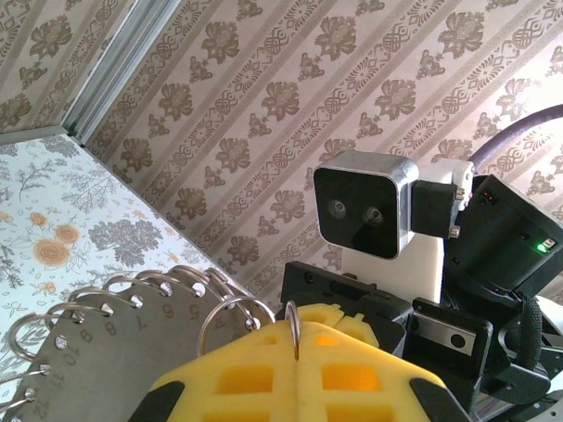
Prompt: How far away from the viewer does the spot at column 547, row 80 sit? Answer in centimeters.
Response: about 55.2 cm

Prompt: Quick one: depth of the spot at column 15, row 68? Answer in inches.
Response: about 19.1 in

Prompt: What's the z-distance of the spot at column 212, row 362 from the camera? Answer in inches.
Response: about 2.8 in

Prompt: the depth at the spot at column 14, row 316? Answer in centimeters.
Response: about 37.5 cm

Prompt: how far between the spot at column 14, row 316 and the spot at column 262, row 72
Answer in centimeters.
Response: about 48.7 cm

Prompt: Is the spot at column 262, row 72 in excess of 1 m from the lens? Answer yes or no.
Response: no

